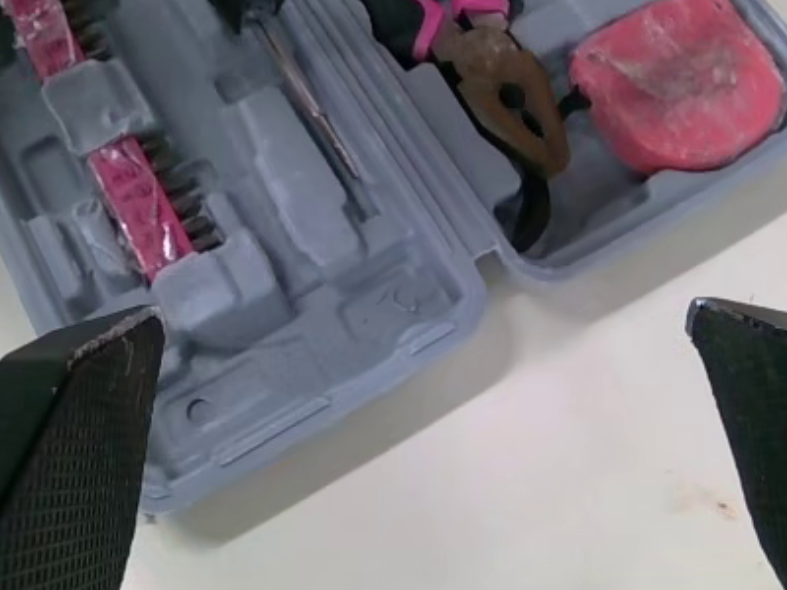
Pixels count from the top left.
<question>the red tape measure at (677, 69) how wide
Measure in inches. Tell me briefly.</question>
<answer>The breadth of the red tape measure at (677, 69) is about 2.3 inches.</answer>
<question>Depth reading at the red tape measure at (677, 69)? Measure in inches. Tell me briefly.</question>
<answer>The z-distance from the camera to the red tape measure at (677, 69) is 9.3 inches.</answer>
